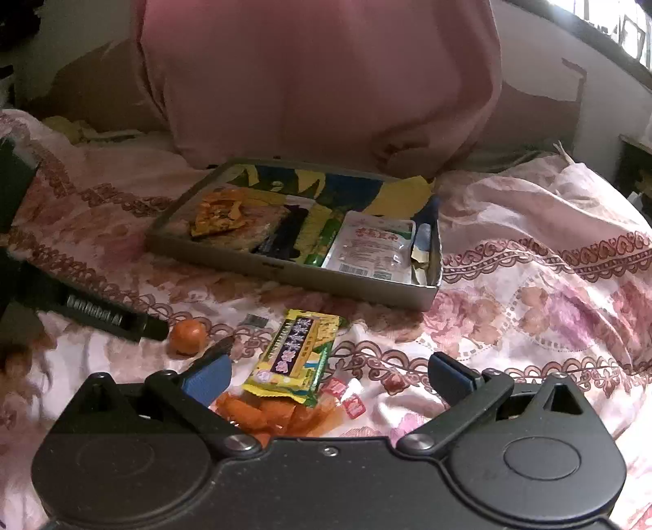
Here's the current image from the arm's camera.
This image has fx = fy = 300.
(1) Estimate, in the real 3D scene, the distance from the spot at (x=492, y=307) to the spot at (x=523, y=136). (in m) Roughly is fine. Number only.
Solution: 0.61
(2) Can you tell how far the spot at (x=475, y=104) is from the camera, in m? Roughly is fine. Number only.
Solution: 0.43
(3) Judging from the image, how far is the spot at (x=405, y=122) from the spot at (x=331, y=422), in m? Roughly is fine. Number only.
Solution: 0.58
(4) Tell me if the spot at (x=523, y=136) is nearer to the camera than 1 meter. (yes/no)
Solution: yes
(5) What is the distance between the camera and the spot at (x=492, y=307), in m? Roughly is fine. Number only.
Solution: 0.30
